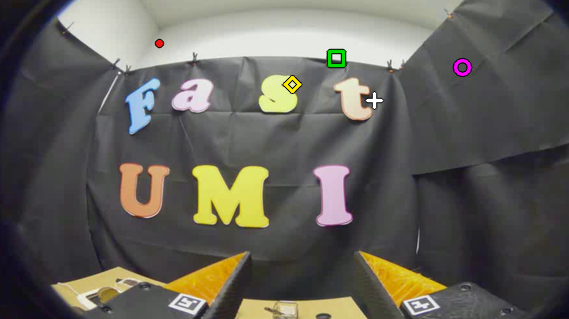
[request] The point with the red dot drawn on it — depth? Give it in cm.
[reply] ~123.0 cm.
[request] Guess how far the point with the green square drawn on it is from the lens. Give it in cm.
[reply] ~108.2 cm.
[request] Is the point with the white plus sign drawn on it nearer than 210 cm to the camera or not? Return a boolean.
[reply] True
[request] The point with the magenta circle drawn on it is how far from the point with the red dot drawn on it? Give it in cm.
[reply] ~204.5 cm.
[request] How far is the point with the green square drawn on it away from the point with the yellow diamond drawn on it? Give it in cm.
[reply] ~35.9 cm.
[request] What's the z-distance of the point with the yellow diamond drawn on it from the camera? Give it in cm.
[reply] ~103.5 cm.
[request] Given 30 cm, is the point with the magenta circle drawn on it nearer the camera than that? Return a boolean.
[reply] False
